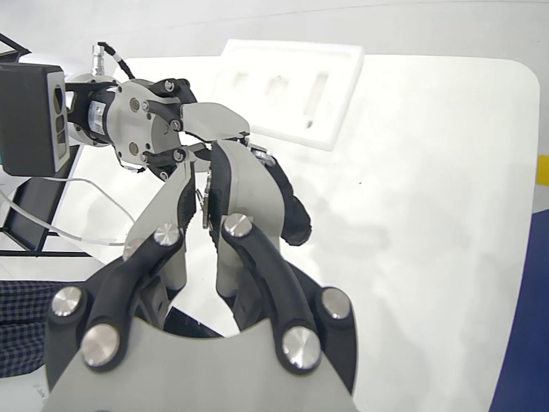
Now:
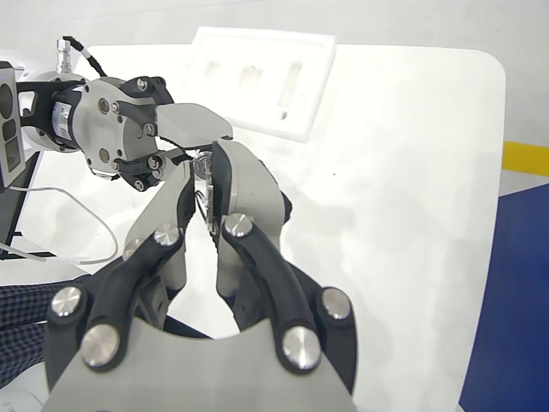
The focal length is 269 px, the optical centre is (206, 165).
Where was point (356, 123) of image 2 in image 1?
[383, 132]
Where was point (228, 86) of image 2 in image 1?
[255, 95]
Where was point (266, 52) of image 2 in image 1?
[293, 62]
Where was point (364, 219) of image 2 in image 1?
[390, 229]
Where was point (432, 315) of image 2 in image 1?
[460, 331]
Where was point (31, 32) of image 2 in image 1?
[71, 46]
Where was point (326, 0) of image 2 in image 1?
[355, 12]
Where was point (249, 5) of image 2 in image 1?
[277, 18]
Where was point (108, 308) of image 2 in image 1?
on the gripper
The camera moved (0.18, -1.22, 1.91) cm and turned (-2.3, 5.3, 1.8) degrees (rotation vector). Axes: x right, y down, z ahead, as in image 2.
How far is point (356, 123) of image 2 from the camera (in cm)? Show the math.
Match in image 1: (383, 132)
Lens distortion: too large to triangulate
Depth by eye: about 47.2 cm
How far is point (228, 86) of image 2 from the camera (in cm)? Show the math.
Match in image 1: (255, 95)
Lens distortion: small
Without the rotation = (255, 95) rotated by (2.3, -5.3, -1.8) degrees = (228, 83)
Parallax in y = 83 - 86 = -3 px, too small to triangulate
Depth by eye: about 55.9 cm
